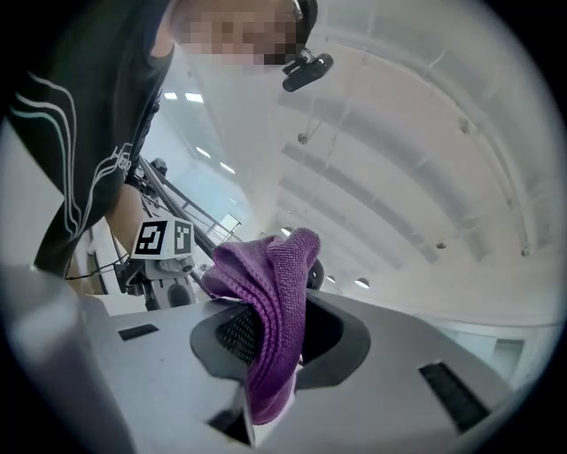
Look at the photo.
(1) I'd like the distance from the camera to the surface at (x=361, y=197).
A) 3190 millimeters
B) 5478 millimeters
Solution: A
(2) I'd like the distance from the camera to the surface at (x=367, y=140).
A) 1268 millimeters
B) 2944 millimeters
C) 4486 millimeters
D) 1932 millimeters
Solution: D
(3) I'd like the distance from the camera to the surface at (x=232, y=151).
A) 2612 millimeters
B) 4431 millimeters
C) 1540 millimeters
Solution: A
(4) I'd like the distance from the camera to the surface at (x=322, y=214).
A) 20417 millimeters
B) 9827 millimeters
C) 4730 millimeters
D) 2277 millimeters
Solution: C
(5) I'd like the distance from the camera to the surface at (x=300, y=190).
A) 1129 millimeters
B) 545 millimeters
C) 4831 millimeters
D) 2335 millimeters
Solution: C
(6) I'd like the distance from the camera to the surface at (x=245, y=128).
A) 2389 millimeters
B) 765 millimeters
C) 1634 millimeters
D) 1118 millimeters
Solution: A
